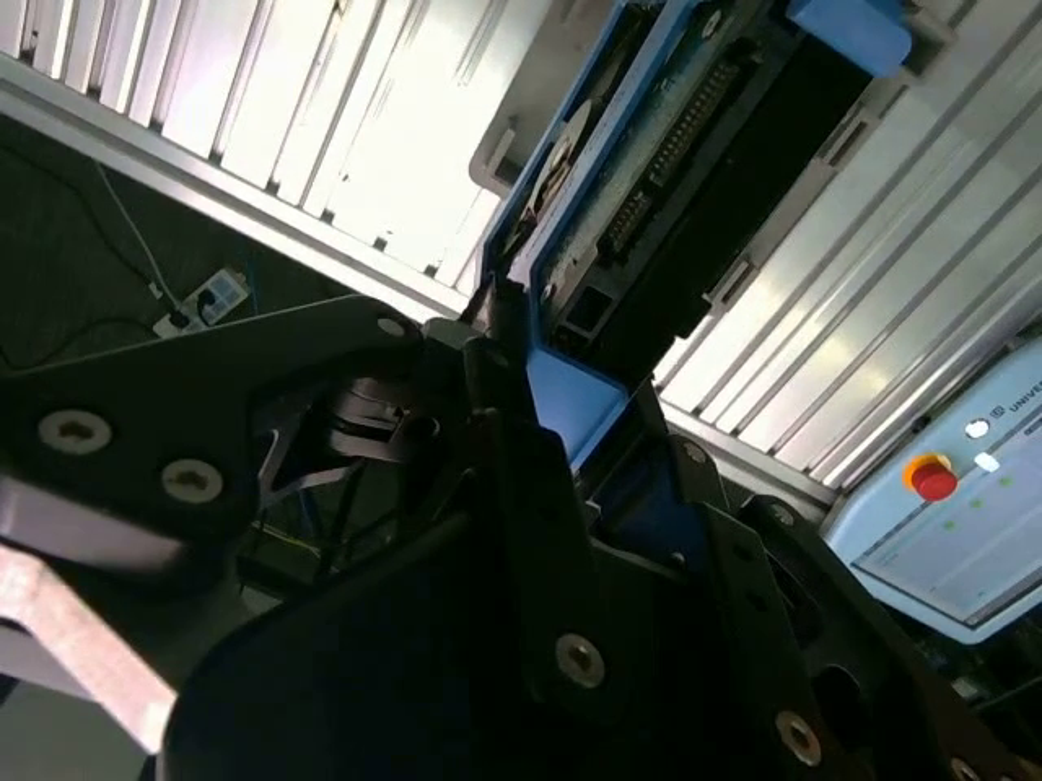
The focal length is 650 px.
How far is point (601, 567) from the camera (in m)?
0.087
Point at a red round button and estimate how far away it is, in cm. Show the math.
Position in the image: (935, 484)
Edges: (920, 467), (949, 496)
Size in the image = √((949 - 920)² + (496 - 467)²) = 41 px
Real size ≈ 3.0 cm
Depth = focal length · real size / size in the image = 650 · 3.0 / 41 = 47.6 cm
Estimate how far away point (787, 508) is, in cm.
11.9
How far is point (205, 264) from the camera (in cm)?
130.4
